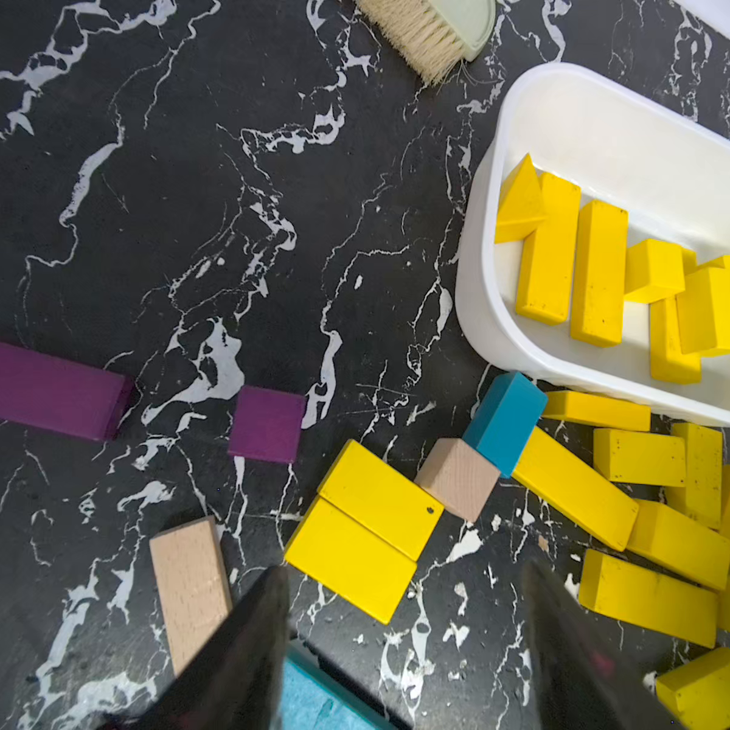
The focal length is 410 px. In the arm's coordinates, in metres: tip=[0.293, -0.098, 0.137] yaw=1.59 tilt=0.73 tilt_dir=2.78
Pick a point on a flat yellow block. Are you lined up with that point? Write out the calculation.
Flat yellow block: pixel (362, 531)
Going straight down, the gripper lands at: (337, 512)
Error right in the picture ≈ 0.012 m
Error up in the picture ≈ -0.009 m
Picture right, in the arm's axes = (cos(yaw), sin(yaw)) = (cos(1.59), sin(1.59)) = (-0.019, 1.000)
Picture up, in the arm's axes = (-sin(yaw), cos(yaw)) = (-1.000, -0.019)
Move = error right × picture right + error up × picture up = 0.012 × (-0.019, 1.000) + (-0.009) × (-1.000, -0.019) = (0.009, 0.012) m
New position = tip + move = (0.293, -0.098) + (0.009, 0.012) = (0.302, -0.086) m
Length of the move = √(0.009² + 0.012²) = 0.015 m
Lined up (within 0.02 m)? 0.015 < 0.02, so yes
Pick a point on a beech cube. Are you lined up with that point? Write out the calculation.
Beech cube: pixel (457, 481)
Going straight down, the gripper lands at: (337, 512)
Error right in the picture ≈ 0.056 m
Error up in the picture ≈ 0.013 m
Picture right, in the arm's axes = (cos(yaw), sin(yaw)) = (cos(1.59), sin(1.59)) = (-0.019, 1.000)
Picture up, in the arm's axes = (-sin(yaw), cos(yaw)) = (-1.000, -0.019)
Move = error right × picture right + error up × picture up = 0.056 × (-0.019, 1.000) + 0.013 × (-1.000, -0.019) = (-0.014, 0.056) m
New position = tip + move = (0.293, -0.098) + (-0.014, 0.056) = (0.279, -0.042) m
Length of the move = √((-0.014)² + 0.056²) = 0.058 m
Lined up (within 0.02 m)? 0.058 ≥ 0.02, so no
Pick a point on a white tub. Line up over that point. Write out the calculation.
White tub: pixel (660, 157)
Going straight down, the gripper lands at: (337, 512)
Error right in the picture ≈ 0.193 m
Error up in the picture ≈ 0.196 m
Picture right, in the arm's axes = (cos(yaw), sin(yaw)) = (cos(1.59), sin(1.59)) = (-0.019, 1.000)
Picture up, in the arm's axes = (-sin(yaw), cos(yaw)) = (-1.000, -0.019)
Move = error right × picture right + error up × picture up = 0.193 × (-0.019, 1.000) + 0.196 × (-1.000, -0.019) = (-0.200, 0.189) m
New position = tip + move = (0.293, -0.098) + (-0.200, 0.189) = (0.093, 0.091) m
Length of the move = √((-0.200)² + 0.189²) = 0.275 m
Already lined up (within 0.02 m)? 0.275 ≥ 0.02, so no
